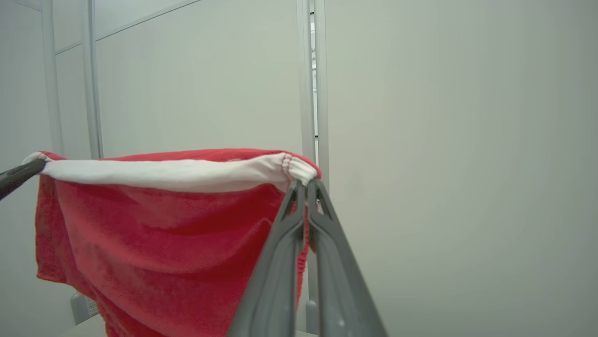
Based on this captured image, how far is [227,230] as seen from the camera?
155 millimetres

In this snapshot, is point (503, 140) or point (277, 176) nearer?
point (277, 176)

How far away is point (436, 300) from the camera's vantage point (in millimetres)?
588

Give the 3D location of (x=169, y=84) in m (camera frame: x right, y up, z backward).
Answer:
(-0.476, 0.306, -0.838)

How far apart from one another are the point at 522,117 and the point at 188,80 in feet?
3.166

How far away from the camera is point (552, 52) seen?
0.458 meters

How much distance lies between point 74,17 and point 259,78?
0.884m

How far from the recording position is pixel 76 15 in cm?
88.1

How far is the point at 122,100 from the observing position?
917 millimetres

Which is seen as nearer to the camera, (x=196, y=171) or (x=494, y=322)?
(x=196, y=171)

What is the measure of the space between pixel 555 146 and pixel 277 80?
2.285 feet

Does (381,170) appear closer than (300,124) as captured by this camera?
Yes

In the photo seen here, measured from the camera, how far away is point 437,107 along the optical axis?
55.3 centimetres

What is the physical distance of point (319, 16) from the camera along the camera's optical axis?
63.9 cm

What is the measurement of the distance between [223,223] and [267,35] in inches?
27.72

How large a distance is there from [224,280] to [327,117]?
56.4cm

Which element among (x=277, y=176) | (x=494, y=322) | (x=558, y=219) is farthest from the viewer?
(x=494, y=322)

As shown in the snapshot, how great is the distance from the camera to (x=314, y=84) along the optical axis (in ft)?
2.196

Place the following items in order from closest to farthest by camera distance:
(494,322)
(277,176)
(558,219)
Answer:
(277,176) → (558,219) → (494,322)

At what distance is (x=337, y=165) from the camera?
0.659 metres

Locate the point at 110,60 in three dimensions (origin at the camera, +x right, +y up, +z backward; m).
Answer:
(-0.772, 0.438, -0.913)

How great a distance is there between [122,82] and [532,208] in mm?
1371

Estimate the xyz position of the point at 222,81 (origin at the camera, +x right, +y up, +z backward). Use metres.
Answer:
(-0.256, 0.287, -0.767)
